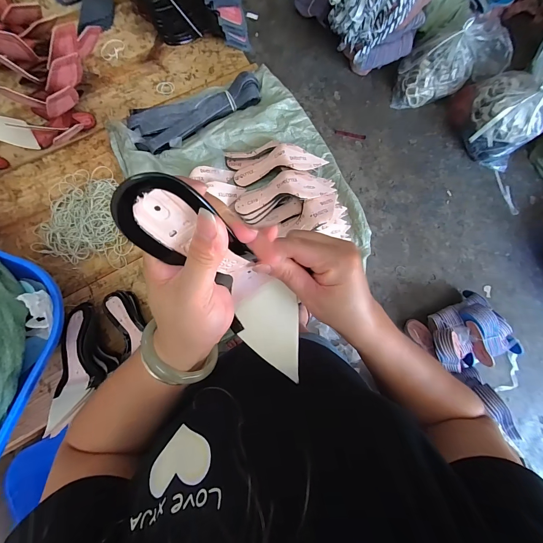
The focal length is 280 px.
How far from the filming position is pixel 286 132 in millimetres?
784

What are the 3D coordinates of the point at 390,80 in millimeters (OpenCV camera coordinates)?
(685, -1100, 1636)

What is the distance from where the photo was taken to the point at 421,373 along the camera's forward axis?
0.302 metres

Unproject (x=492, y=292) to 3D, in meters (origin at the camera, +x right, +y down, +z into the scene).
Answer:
(1.205, 0.117, 1.554)

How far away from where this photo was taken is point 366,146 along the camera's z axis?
5.352 ft

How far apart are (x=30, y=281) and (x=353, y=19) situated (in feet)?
5.696

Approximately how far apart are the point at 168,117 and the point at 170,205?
71.5cm

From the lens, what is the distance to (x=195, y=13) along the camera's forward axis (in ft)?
2.566

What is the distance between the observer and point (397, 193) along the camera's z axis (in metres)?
1.620

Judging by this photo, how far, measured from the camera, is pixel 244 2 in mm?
1849

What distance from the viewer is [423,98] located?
1.608m

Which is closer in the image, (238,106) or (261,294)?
(261,294)

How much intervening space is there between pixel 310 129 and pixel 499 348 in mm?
1502

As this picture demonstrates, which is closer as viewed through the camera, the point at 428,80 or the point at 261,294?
the point at 261,294

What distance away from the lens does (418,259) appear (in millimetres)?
1544

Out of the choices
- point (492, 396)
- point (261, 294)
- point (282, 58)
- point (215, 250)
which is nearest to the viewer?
point (215, 250)

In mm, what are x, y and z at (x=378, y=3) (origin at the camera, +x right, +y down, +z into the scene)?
(492, -1238, 1314)

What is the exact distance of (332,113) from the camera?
168.3 centimetres

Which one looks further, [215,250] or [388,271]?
[388,271]

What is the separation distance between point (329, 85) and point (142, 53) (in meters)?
1.244

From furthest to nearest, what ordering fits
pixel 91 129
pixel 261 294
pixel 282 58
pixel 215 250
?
1. pixel 282 58
2. pixel 91 129
3. pixel 261 294
4. pixel 215 250

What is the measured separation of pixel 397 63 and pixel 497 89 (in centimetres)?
53.8

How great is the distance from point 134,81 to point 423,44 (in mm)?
1560
